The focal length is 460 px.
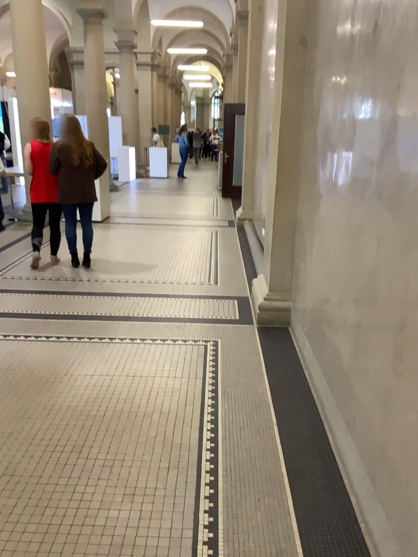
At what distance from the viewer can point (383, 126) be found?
1.85 m

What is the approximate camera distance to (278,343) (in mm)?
3531

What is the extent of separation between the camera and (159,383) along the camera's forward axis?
114 inches

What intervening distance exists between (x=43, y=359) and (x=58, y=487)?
50.8 inches

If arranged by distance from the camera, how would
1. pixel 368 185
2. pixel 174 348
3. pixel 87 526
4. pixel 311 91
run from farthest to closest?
1. pixel 174 348
2. pixel 311 91
3. pixel 368 185
4. pixel 87 526

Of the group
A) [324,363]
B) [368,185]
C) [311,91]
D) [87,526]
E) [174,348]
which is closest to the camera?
[87,526]

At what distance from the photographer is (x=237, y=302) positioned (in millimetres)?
4250

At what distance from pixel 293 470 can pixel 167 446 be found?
62 cm

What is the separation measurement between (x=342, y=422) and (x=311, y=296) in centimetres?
98

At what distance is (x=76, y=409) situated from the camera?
8.49 feet

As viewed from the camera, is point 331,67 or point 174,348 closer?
point 331,67

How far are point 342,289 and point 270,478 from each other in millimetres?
974

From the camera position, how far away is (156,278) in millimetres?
4867

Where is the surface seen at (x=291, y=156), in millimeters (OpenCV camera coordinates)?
(634, -931, 3596)

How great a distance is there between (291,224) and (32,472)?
8.22 ft

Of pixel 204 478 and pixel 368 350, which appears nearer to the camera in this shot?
pixel 368 350

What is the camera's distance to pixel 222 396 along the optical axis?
2773 millimetres

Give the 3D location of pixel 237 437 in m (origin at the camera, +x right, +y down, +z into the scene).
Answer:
(0.14, 0.83, 2.41)

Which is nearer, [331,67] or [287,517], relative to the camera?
[287,517]

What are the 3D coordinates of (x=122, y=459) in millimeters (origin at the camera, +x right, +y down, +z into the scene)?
(-419, 869, 2213)

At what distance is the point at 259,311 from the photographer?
408 centimetres

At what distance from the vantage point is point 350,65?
2.32 meters

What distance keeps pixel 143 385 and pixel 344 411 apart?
1227mm
